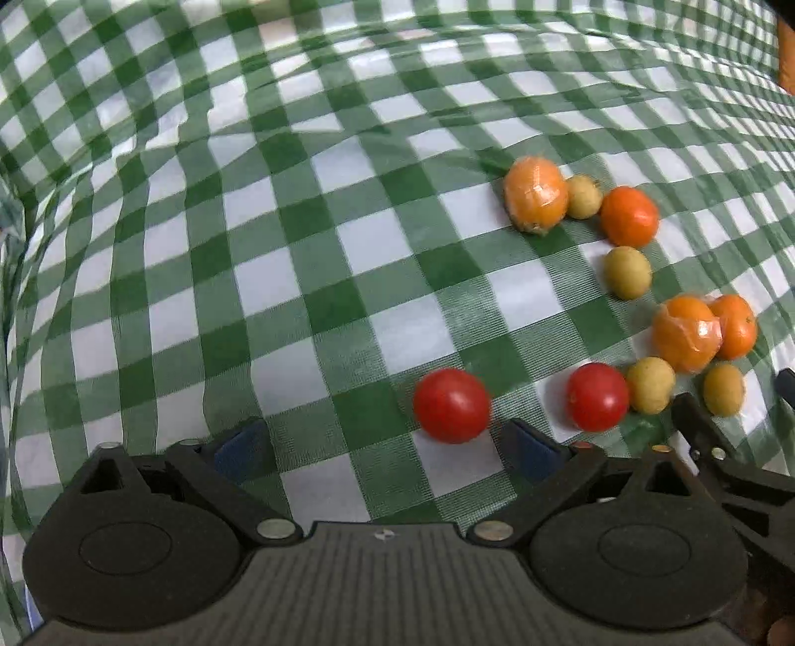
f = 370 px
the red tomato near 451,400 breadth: 1 inch
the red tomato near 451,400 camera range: 5 inches
